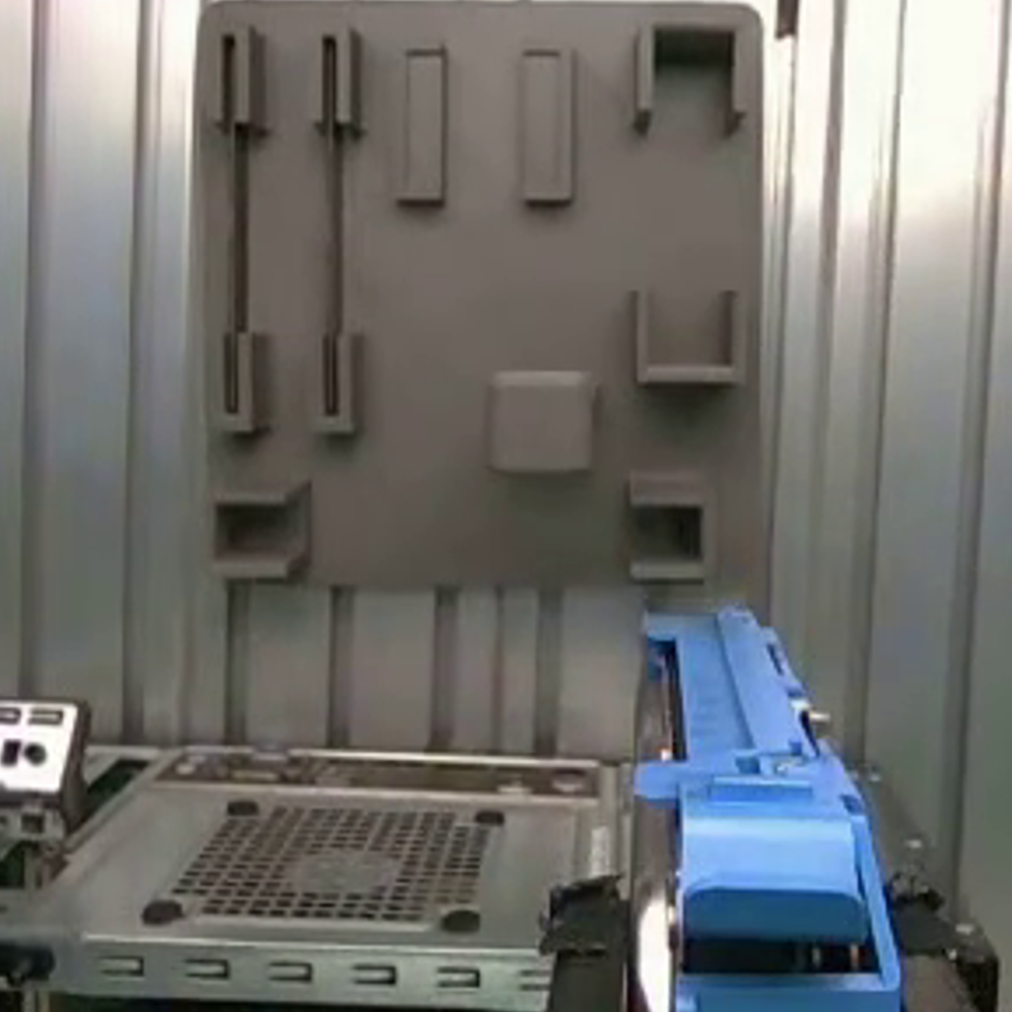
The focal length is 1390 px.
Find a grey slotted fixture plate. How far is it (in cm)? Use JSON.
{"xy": [481, 236], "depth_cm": 51.4}
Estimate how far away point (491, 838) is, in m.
0.441
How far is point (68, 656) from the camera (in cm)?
53.0
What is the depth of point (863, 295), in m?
0.528
